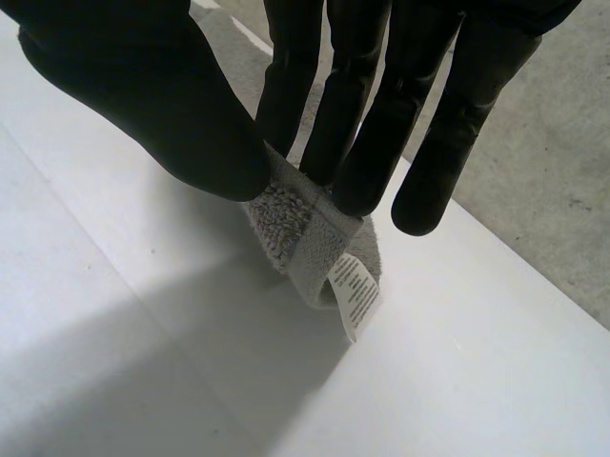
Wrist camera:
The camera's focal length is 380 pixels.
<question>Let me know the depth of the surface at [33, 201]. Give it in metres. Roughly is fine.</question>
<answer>0.28</answer>
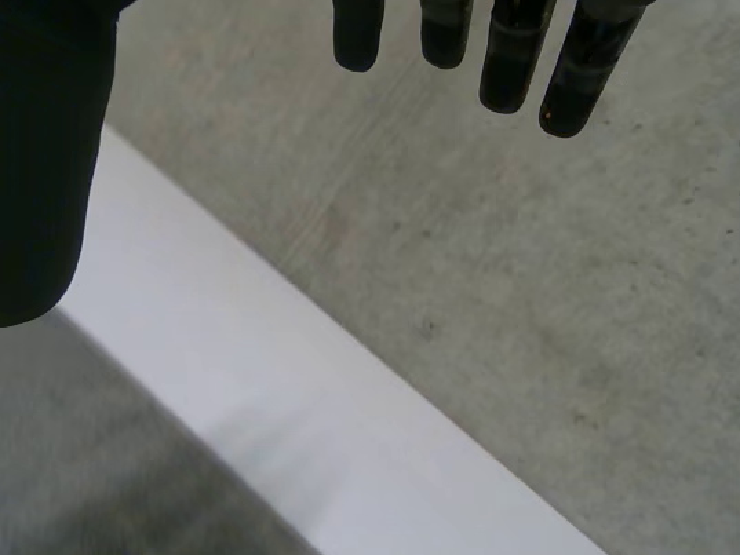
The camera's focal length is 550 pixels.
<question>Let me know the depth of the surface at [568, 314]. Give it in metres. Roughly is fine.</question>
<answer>0.65</answer>
